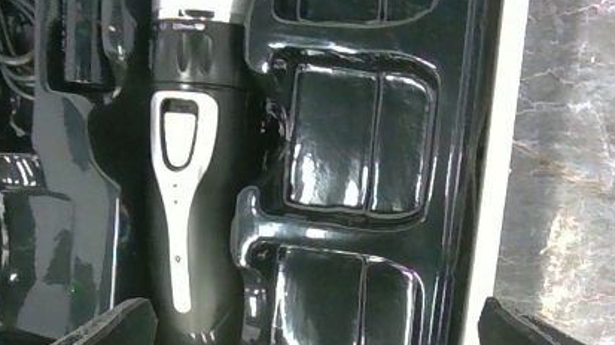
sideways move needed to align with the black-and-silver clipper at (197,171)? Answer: 4 cm left, approximately.
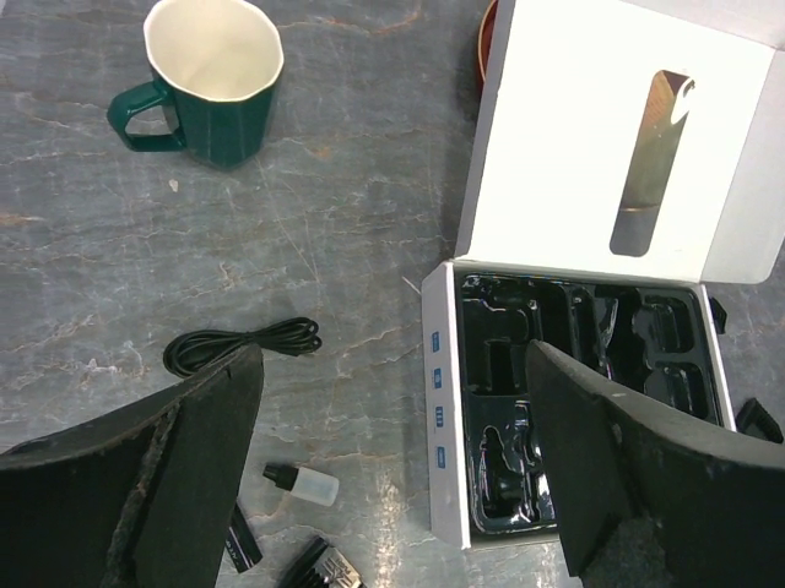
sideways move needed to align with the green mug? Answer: 13 cm left, approximately.
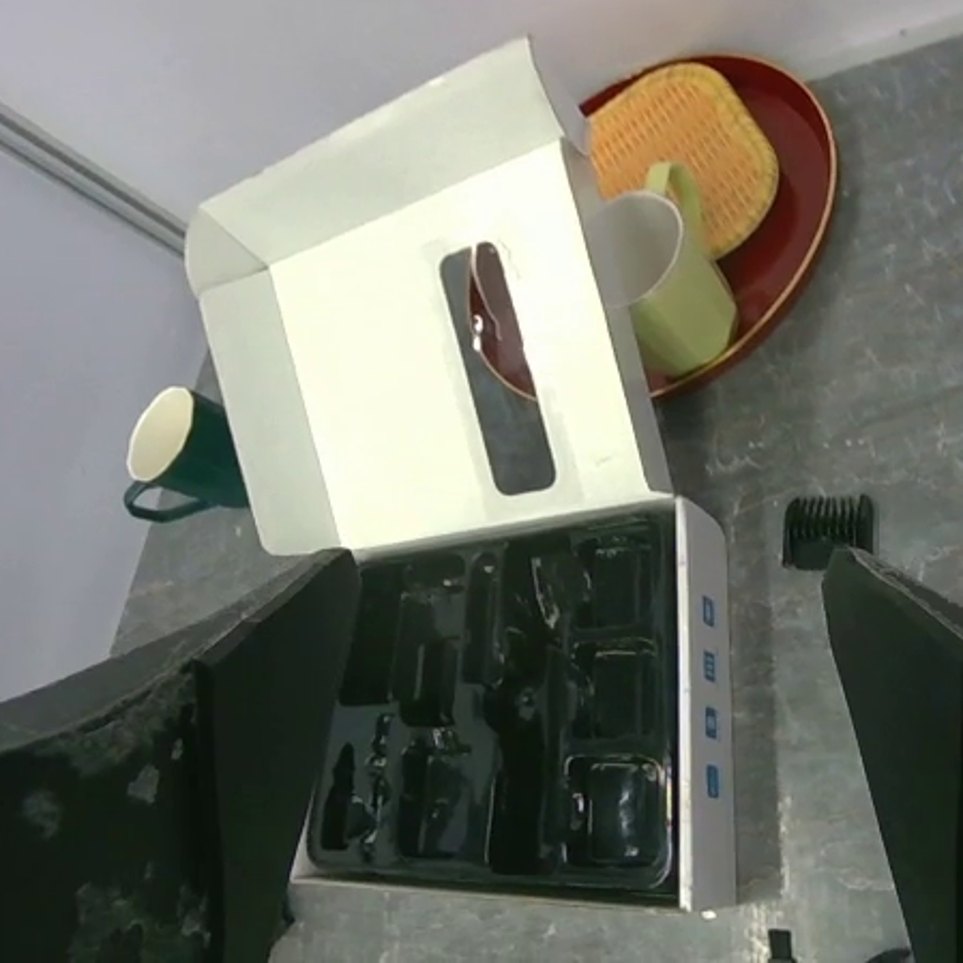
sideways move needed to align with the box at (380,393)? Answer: 14 cm left, approximately.
